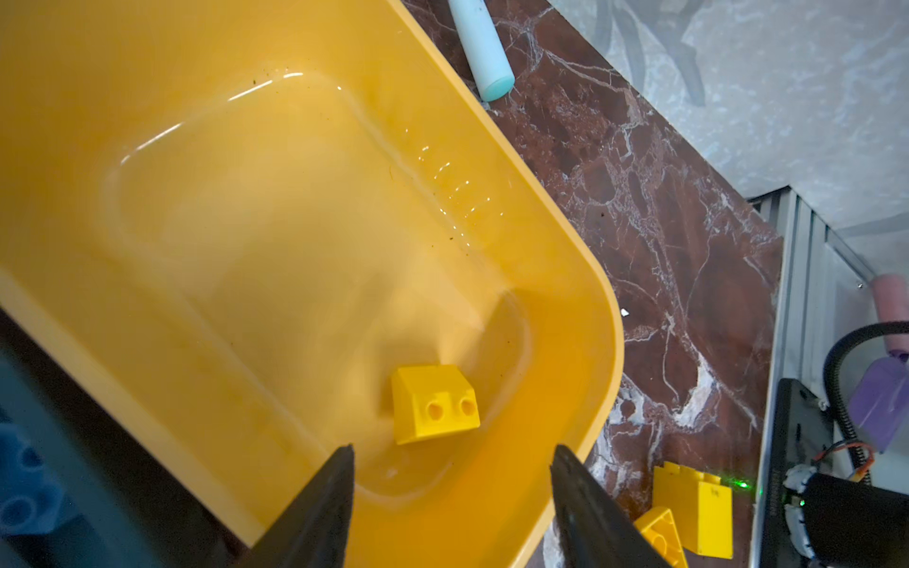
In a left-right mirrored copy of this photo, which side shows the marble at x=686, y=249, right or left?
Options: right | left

left

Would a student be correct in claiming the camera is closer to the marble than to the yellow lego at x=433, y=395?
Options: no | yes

no

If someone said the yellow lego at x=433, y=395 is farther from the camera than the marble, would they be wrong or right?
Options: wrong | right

wrong

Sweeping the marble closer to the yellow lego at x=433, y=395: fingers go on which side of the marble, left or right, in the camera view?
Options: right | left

right

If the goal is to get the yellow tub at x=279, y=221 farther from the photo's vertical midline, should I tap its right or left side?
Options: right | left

right

